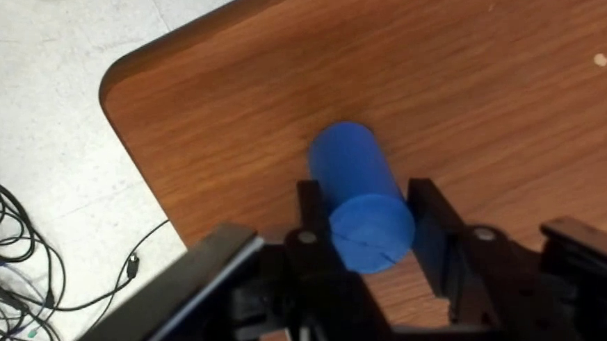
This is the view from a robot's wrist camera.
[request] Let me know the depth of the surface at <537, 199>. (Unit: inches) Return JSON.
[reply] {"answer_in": 8.7}
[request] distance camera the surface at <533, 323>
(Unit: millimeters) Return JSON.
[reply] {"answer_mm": 90}
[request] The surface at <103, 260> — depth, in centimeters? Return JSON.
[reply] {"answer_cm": 118.5}
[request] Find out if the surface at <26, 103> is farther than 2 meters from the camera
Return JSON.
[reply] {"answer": false}
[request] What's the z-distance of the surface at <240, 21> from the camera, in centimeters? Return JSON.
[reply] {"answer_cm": 19.6}
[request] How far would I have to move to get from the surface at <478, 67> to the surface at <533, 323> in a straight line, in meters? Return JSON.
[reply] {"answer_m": 0.131}
